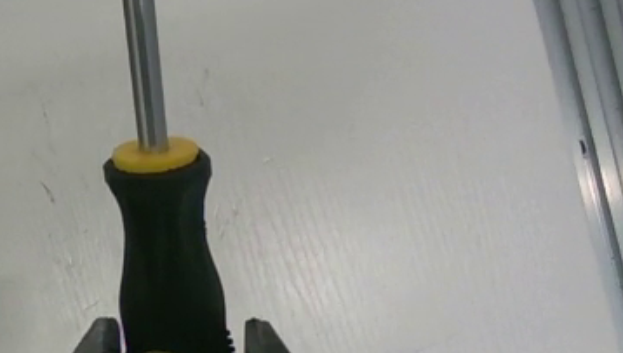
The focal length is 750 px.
estimated 3D distance, the spot at [293, 30] to the spot at [26, 273]: 8.0in.
camera depth of the spot at [411, 96]: 17.3in.
estimated 3D distance, the spot at [47, 352] to the spot at [411, 96]: 9.9in.
measured distance the spot at [597, 120] to the spot at [336, 160]: 6.1in.
depth at the spot at [293, 30]: 17.0in.
depth reading for the spot at [26, 273]: 15.9in.
the spot at [14, 152] z distance from camera: 15.9in.
closer: the spot at [597, 120] or the spot at [47, 352]: The spot at [47, 352].
